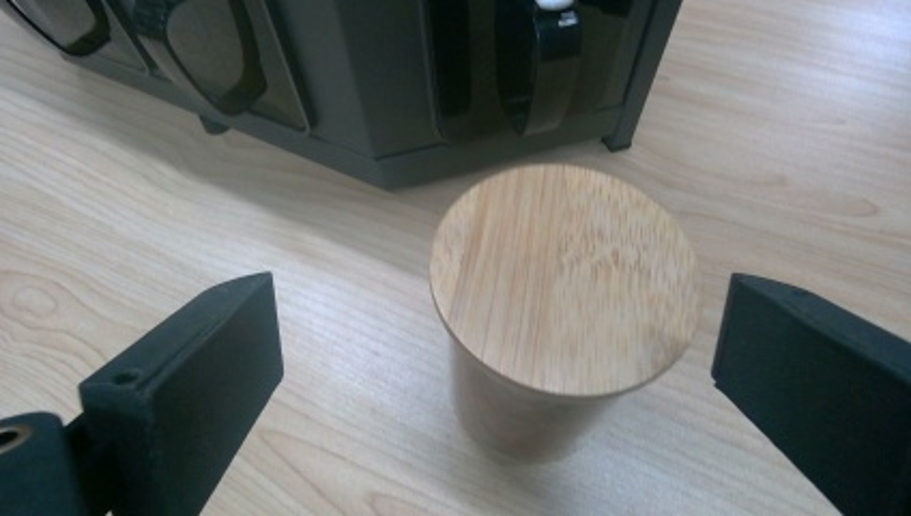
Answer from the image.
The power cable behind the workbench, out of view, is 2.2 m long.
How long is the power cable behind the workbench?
2.2 m
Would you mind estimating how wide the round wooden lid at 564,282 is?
58 mm
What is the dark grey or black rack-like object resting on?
A wood-grain surface.
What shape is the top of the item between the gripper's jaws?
Round.
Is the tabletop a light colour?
Yes, the tabletop is light.
